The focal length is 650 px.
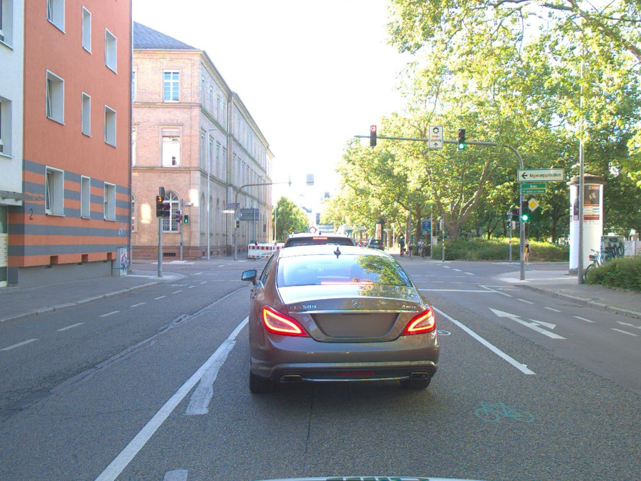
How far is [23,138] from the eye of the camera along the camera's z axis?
59.5ft

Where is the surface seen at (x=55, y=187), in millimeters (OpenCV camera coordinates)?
(-8361, -1603, 20724)

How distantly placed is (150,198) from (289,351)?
4069 centimetres

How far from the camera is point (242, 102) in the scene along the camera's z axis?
59.9 meters

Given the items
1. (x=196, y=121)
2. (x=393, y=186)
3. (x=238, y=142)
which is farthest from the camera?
(x=393, y=186)

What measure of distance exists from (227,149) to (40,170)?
3775 cm

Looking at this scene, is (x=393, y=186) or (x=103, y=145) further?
(x=393, y=186)

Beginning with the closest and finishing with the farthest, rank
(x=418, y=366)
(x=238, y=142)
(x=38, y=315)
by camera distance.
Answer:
(x=418, y=366) < (x=38, y=315) < (x=238, y=142)

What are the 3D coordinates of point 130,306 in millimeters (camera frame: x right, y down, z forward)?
(-4425, 1475, 15268)

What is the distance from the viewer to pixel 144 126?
1752 inches

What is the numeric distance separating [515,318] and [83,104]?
16733 millimetres

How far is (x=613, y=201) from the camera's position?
48.3m

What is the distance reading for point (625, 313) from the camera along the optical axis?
1493 centimetres

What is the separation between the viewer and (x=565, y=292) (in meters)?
19.2

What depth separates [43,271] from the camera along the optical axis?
19736 millimetres

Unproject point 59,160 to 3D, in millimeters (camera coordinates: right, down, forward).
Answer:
(-8091, -2370, 20405)

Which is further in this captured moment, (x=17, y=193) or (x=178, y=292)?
(x=178, y=292)

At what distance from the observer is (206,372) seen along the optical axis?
7.64 m

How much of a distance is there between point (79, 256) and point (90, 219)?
1.51 meters

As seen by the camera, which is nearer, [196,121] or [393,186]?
[196,121]

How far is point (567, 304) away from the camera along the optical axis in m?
17.2

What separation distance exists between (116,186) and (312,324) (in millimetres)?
21766

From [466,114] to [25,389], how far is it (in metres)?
40.7
